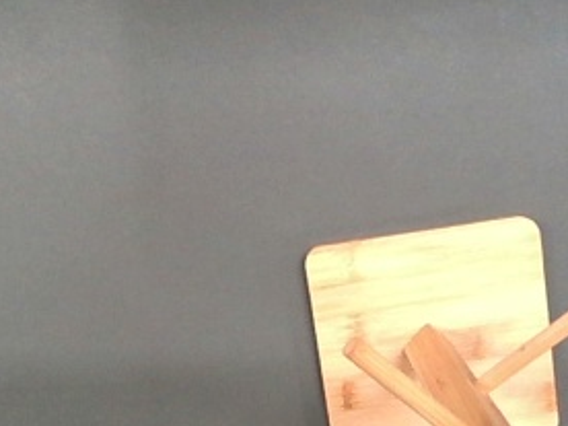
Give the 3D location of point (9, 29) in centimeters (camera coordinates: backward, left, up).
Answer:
(-55.2, 18.9, 12.5)

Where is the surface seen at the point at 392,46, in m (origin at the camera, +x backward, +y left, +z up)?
(-0.549, -0.072, 0.111)

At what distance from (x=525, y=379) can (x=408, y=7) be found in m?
0.27

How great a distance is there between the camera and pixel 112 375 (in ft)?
1.87

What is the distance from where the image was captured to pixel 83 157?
0.56 m

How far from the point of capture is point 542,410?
0.56 m

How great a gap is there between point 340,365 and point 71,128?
25.0cm

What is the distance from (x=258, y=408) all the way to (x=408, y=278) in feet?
0.47

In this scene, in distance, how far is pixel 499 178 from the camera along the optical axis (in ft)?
1.82

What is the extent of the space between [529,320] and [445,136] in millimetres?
139

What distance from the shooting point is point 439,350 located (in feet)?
1.61

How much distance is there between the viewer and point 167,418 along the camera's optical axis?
22.47 inches

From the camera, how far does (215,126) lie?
1.820 feet

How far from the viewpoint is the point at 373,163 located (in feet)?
1.82

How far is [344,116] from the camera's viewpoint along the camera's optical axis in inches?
21.78

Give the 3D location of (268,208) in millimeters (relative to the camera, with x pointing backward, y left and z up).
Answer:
(-558, 11, 2)

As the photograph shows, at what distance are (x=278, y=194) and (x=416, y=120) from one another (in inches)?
4.19

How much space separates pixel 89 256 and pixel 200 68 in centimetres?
15.2
